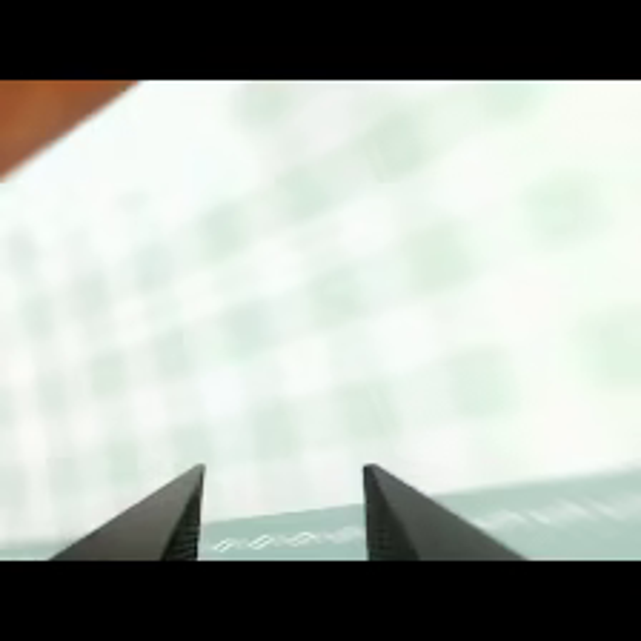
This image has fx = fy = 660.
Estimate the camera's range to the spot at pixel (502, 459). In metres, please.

0.387 m

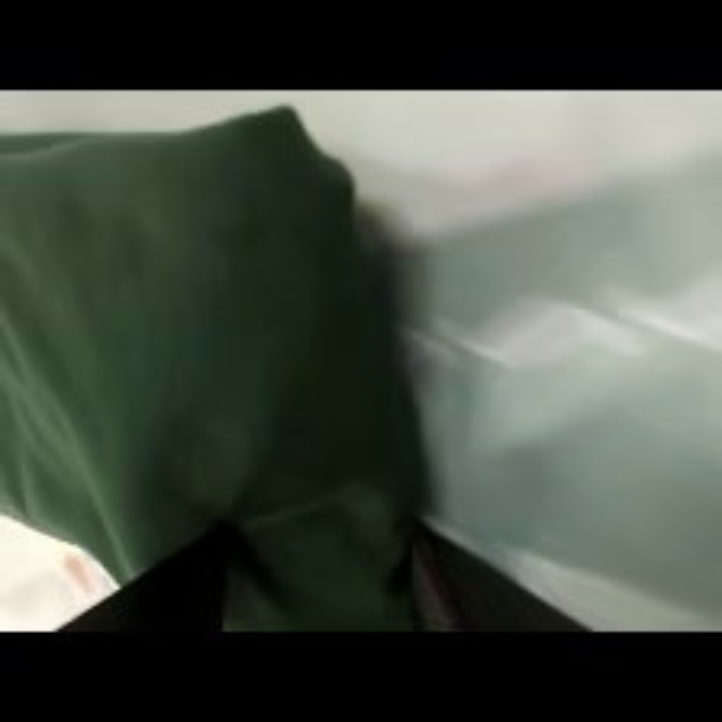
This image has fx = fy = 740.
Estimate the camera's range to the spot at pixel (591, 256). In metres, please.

0.110 m

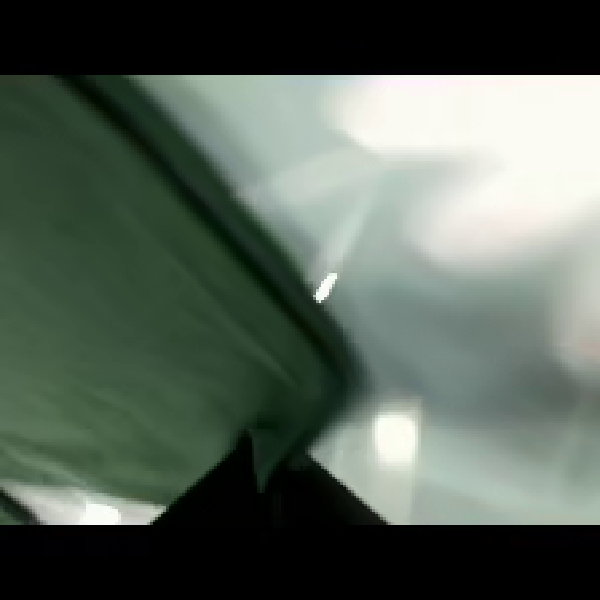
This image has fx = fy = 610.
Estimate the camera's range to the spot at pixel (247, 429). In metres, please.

0.213 m

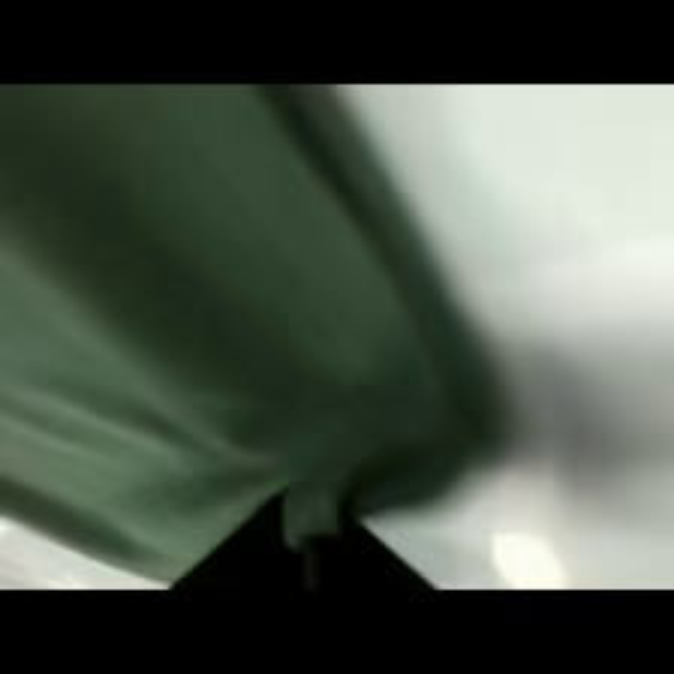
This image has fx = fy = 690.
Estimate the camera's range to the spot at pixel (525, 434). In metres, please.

0.145 m

